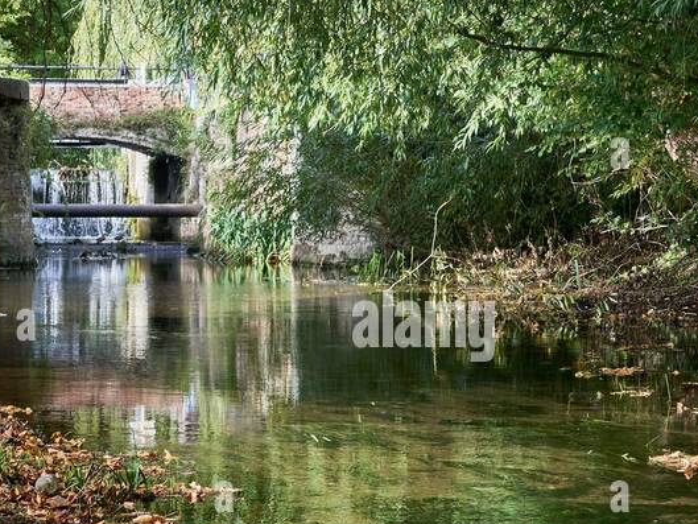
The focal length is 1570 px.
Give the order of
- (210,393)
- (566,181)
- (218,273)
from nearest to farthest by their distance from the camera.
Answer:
(210,393) < (566,181) < (218,273)

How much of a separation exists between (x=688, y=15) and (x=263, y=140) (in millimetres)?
13807

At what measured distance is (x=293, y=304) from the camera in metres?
24.4

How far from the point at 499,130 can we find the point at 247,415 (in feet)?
29.7

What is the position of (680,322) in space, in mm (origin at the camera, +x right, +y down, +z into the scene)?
(4210, 766, 19825)

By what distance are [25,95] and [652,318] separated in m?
15.1

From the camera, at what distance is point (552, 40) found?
59.8 feet

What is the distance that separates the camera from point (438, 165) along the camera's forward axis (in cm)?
2505

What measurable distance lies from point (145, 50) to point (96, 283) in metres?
14.9

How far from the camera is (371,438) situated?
461 inches

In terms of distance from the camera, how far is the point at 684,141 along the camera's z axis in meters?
20.9

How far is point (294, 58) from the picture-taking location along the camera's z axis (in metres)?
13.8

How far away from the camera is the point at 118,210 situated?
41.4m

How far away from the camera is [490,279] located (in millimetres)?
24825

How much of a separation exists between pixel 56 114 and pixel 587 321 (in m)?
22.1

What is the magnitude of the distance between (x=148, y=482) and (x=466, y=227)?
18001 millimetres

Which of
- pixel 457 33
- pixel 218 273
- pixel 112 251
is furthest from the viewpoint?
pixel 112 251

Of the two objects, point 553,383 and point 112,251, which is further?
point 112,251

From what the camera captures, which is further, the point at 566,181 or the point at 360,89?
the point at 566,181

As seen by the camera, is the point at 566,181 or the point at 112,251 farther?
the point at 112,251

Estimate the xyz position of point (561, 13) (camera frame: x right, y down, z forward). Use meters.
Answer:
(2.28, -2.65, 17.02)

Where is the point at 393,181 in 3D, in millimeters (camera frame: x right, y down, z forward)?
(786, -1388, 27507)

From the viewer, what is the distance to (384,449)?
11241 millimetres
